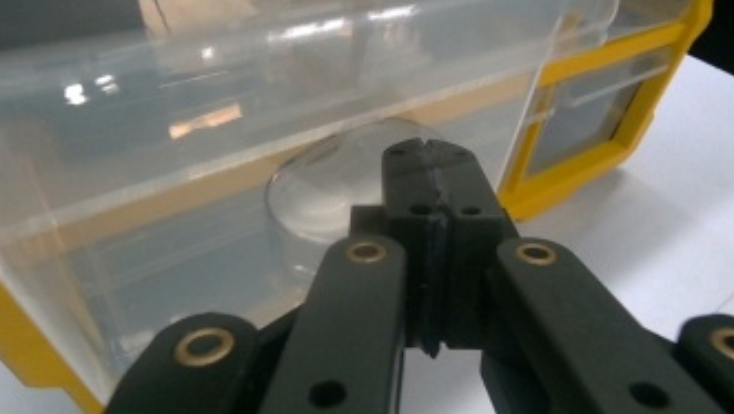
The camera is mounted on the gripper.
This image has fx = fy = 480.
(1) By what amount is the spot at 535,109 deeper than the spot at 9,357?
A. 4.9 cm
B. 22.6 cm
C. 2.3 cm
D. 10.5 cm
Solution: D.
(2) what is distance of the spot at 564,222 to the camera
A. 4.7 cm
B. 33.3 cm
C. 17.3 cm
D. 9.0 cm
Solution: B.
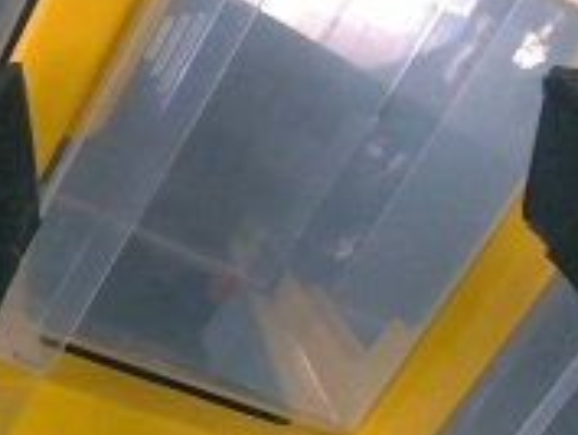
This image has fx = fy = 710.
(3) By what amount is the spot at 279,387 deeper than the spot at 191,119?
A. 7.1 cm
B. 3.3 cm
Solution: B.
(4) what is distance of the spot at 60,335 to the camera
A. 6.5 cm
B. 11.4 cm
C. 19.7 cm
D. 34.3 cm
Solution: B.
